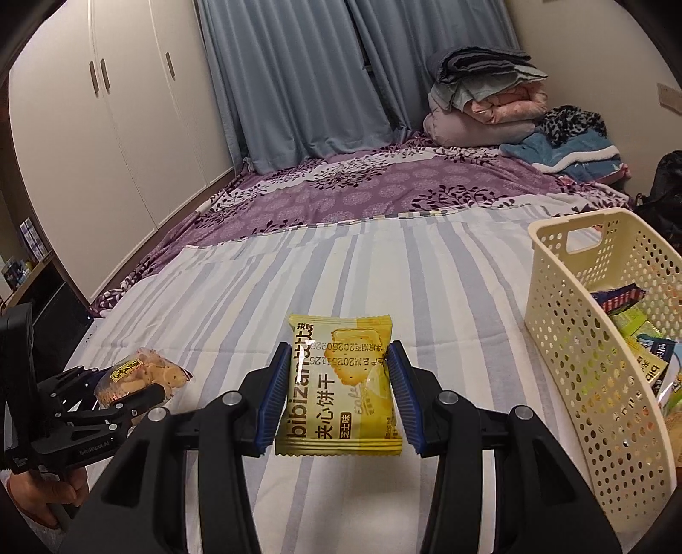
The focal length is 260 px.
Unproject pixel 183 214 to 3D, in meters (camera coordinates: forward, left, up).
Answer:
(1.043, 0.735, 0.313)

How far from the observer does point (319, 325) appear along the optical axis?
5.24 inches

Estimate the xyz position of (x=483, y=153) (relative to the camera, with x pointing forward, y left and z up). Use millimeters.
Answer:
(940, -637, 566)

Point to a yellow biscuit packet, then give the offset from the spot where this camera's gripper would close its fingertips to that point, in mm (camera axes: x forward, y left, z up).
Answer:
(341, 383), offset (-24, 1, -7)

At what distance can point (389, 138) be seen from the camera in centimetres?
127.6

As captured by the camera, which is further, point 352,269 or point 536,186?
point 536,186

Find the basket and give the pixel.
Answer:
(567, 341)

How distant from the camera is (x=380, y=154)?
1.190m

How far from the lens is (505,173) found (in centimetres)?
74.2

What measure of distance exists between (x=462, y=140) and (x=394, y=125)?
1.348 ft

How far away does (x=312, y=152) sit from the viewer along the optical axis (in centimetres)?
140.0

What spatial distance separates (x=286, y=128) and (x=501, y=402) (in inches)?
60.19

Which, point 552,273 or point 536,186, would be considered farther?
point 536,186

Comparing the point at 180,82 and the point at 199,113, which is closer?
the point at 180,82

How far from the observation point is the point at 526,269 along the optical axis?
0.284m

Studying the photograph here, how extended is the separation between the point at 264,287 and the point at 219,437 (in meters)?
0.370

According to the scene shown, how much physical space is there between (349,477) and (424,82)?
170.0 cm

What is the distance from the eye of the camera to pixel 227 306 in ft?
1.298

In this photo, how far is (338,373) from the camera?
0.357 feet
